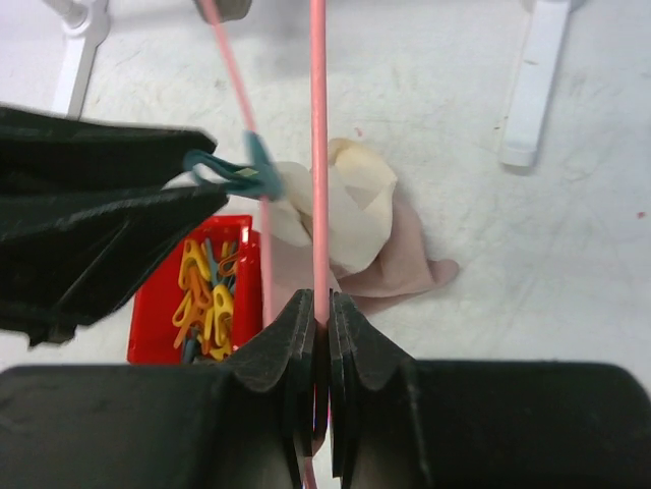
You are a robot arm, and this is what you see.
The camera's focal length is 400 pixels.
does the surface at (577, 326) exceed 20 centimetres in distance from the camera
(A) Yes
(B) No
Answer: (A) Yes
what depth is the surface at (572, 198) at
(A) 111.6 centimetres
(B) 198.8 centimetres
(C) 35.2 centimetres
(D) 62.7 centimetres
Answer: (C) 35.2 centimetres
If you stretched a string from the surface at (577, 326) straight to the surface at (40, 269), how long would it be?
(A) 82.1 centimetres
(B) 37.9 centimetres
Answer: (B) 37.9 centimetres
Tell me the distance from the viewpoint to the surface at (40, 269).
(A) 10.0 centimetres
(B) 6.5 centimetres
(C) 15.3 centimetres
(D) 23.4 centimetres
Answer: (C) 15.3 centimetres
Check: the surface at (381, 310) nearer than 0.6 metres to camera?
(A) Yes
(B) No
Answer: (A) Yes
